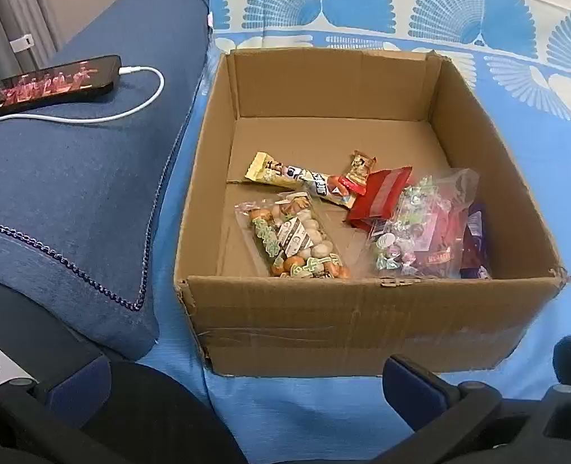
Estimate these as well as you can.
Could you estimate how far point [297, 325] is from the camera, in centimeters?
Answer:
About 29.0 cm from the camera.
Could you estimate how far the cardboard box at [374, 319] is from the camera, in centimeters?
Answer:
About 28.4 cm from the camera.
Could you estimate how far point [340, 242] is from the camera, in centimeters?
Answer:
About 41.2 cm from the camera.
Could you estimate how far the nut packet at [295, 240] is from the camera, in centimeters?
Answer:
About 37.7 cm from the camera.
Could you estimate how far point [540, 326] is from the camera, in centimeters?
Answer:
About 36.4 cm from the camera.
Could you estimate how far point [411, 414] is from the camera, in centimeters?
Answer:
About 11.4 cm from the camera.
